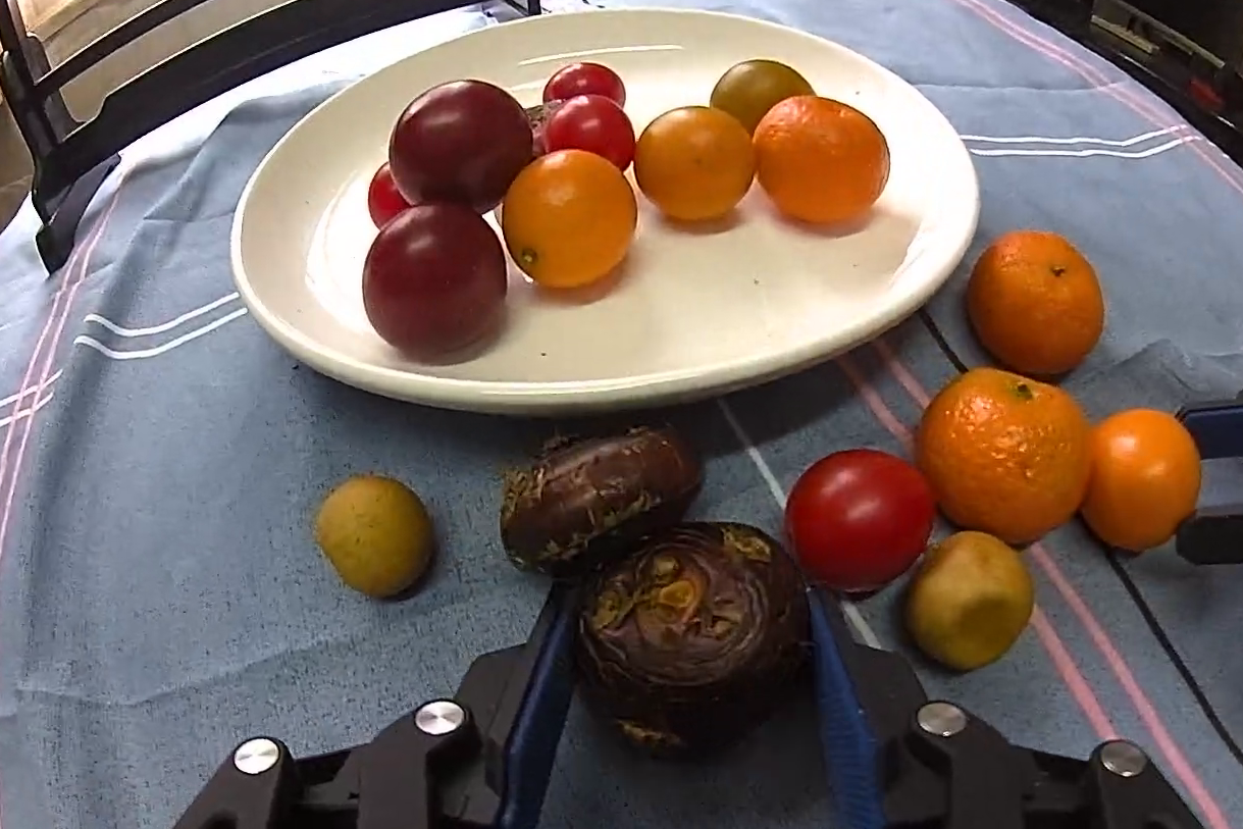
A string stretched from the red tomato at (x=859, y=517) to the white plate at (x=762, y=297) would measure 81 mm.
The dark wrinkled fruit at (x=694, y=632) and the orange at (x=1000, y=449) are 74 mm apart.
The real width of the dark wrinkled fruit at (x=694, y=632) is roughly 40 mm.
